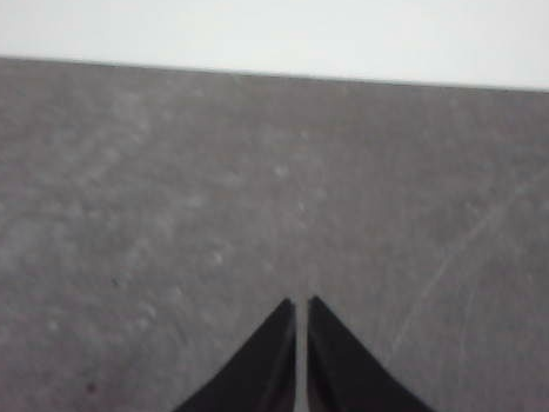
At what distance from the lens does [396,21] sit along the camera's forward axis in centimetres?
65.0

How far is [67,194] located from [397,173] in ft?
0.926

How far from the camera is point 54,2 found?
703mm

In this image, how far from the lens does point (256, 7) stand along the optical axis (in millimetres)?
667

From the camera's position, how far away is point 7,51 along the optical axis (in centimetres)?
74.9

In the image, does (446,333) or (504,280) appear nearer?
(446,333)

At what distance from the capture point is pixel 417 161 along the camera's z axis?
1.643 feet

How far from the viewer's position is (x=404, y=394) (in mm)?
81

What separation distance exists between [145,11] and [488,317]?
0.573m

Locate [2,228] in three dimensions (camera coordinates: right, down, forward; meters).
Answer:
(-0.194, 0.016, 0.392)

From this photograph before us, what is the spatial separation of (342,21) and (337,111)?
13.4 cm

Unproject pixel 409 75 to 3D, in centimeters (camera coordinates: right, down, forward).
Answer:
(17.7, -17.1, 68.4)

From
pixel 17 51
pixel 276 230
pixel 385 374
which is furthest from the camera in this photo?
pixel 17 51

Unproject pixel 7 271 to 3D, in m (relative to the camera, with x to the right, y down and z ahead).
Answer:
(-0.170, 0.041, 0.350)

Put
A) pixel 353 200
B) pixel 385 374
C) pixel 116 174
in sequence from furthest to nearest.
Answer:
1. pixel 116 174
2. pixel 353 200
3. pixel 385 374

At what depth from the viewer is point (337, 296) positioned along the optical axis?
0.336 meters

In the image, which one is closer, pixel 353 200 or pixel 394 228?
pixel 394 228

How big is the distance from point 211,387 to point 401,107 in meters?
0.578

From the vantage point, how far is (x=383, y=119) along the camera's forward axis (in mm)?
587

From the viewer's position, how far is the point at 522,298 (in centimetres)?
33.6

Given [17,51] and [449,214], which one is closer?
[449,214]

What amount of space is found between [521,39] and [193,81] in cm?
41.4

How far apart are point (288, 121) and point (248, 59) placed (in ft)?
0.566
